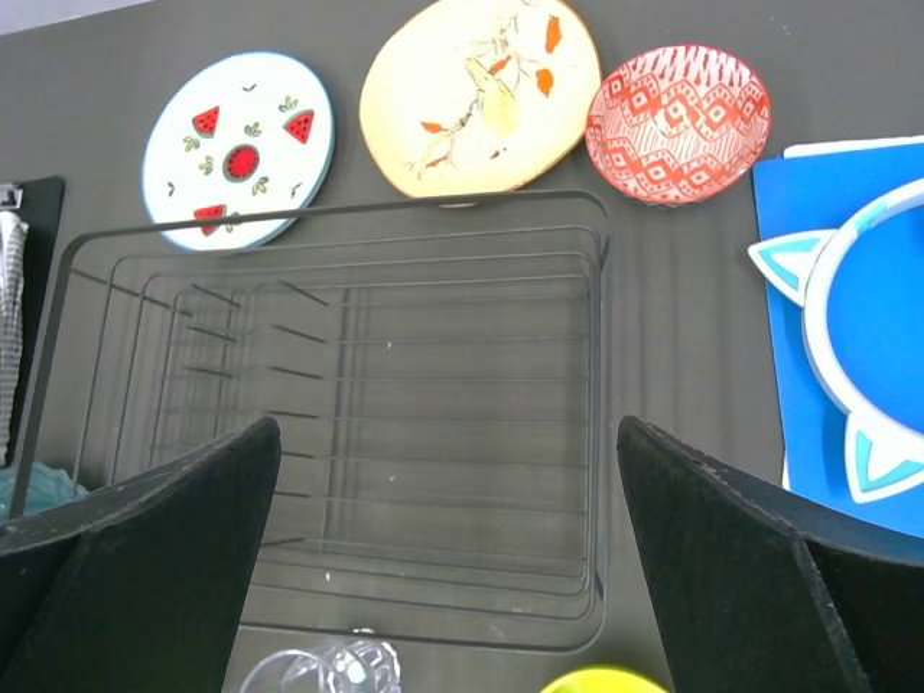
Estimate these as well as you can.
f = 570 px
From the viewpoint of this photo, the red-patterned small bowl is 0.420m away.
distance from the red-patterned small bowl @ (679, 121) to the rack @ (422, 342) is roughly 0.257m
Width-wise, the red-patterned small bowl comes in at 0.117m.
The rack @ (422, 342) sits 0.453m from the camera.
